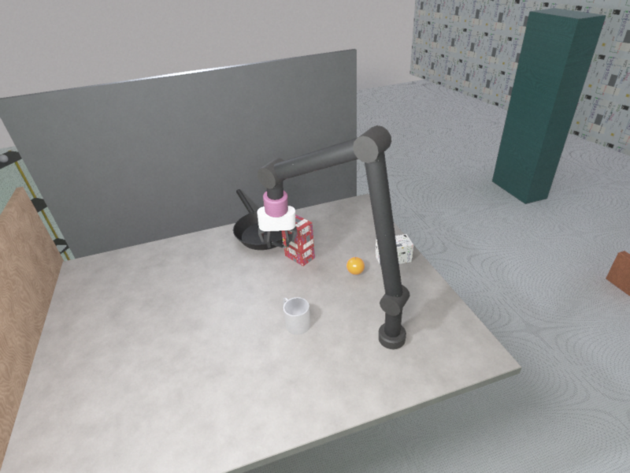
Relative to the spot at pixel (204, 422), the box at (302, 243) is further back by 0.39 m.
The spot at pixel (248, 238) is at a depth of 1.59 m.
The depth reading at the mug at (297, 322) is 1.16 m.
